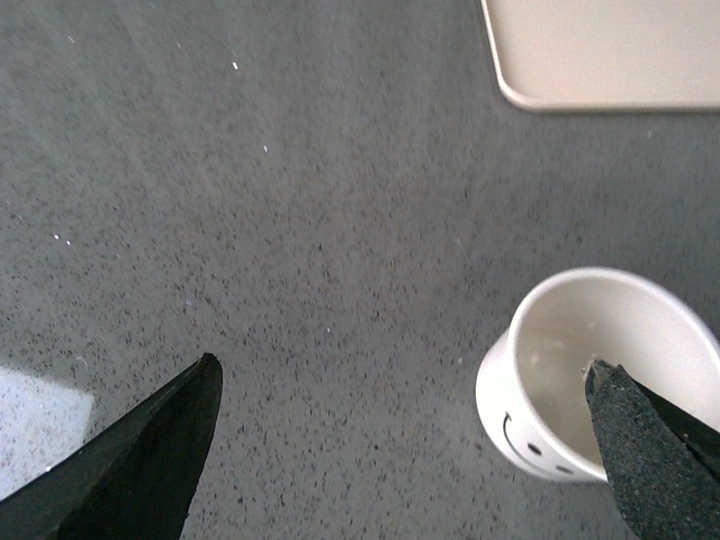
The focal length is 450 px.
The gap from the gripper tips to the mug is around 0.17m.
